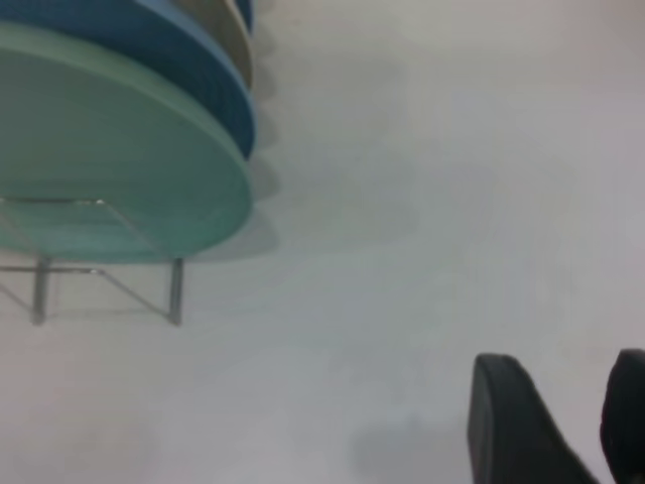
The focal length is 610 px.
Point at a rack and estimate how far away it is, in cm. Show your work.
Position in the image: (43, 269)
Opposite edges: (36, 261), (183, 261)
Size in the image = 183 - 36 = 147 px
Physical size ≈ 9.3 cm
Depth = focal length × physical size / size in the image = 610 × 9.3 / 147 = 38.6 cm
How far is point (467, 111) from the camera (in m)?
0.442
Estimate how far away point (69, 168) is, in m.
0.318
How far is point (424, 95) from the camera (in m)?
0.446
